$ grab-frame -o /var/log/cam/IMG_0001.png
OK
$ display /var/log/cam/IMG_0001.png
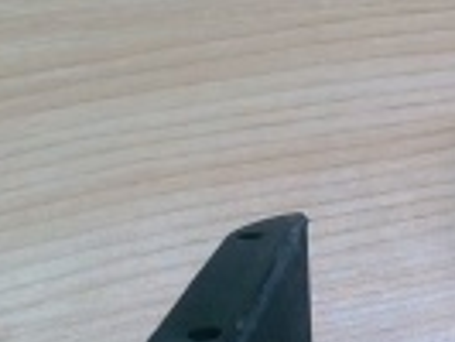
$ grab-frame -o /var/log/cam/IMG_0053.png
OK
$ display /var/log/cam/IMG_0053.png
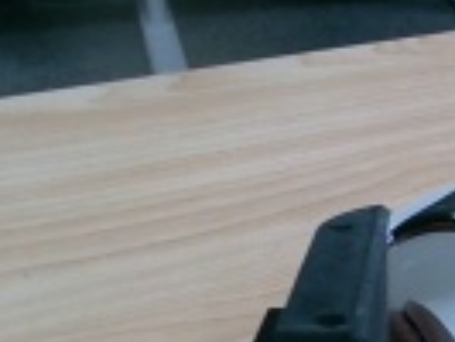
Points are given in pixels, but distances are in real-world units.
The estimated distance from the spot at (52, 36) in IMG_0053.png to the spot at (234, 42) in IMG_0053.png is 397 millimeters.
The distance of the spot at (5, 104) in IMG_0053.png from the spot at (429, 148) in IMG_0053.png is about 214 millimeters.
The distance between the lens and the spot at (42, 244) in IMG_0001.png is 169 millimeters.
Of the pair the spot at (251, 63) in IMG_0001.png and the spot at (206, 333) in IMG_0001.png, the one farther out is the spot at (251, 63) in IMG_0001.png.
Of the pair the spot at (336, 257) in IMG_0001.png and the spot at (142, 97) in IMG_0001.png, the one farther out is the spot at (142, 97) in IMG_0001.png.
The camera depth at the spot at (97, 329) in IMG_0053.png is 297 millimeters.
